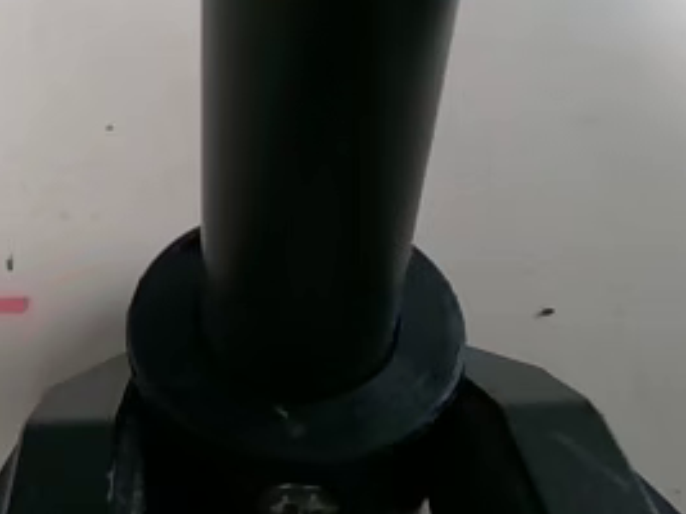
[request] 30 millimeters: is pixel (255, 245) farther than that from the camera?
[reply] yep
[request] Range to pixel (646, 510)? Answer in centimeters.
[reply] 7.0 centimeters
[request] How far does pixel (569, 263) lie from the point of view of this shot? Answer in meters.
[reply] 0.129 meters
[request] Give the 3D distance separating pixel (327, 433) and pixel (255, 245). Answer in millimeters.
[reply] 16 millimeters
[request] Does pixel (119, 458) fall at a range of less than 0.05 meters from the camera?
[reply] nope
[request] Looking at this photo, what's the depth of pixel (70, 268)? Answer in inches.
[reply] 4.6 inches
